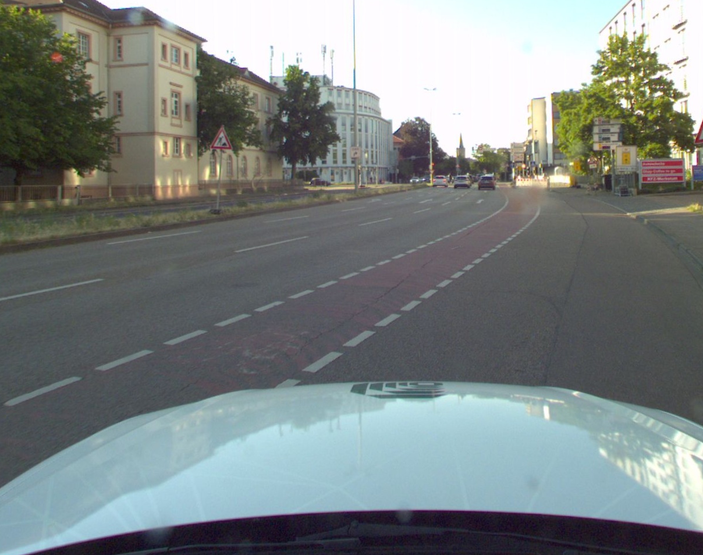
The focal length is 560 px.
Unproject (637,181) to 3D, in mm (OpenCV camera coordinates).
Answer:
(19863, -6450, 37392)

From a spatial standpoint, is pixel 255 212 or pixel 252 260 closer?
pixel 252 260

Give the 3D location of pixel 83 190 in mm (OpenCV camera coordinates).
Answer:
(-18085, -5967, 39161)

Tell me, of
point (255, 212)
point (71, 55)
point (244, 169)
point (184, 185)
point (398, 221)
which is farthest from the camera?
point (244, 169)

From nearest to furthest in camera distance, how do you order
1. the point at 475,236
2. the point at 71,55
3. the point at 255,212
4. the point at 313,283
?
the point at 313,283
the point at 475,236
the point at 255,212
the point at 71,55

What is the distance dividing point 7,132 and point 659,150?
35313mm

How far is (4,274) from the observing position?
29.9ft

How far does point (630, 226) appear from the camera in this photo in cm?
1588

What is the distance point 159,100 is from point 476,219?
1175 inches

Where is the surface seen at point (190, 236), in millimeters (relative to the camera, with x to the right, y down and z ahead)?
(-3946, -1069, 14294)

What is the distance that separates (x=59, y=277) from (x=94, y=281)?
32.5 inches

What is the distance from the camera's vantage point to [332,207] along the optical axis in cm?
2626

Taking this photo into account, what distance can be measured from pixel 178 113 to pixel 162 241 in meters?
33.4

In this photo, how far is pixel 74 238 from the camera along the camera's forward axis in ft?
41.8

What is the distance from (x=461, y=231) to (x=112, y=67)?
113ft

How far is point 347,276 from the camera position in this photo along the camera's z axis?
8.66 meters

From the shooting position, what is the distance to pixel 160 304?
22.9ft

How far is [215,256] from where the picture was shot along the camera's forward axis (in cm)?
1073

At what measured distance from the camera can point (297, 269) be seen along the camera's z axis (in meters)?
9.26

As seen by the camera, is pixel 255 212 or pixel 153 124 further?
pixel 153 124

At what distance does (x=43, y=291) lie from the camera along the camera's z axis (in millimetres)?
7743

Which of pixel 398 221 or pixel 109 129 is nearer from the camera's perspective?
pixel 398 221

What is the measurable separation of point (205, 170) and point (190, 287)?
49906 millimetres
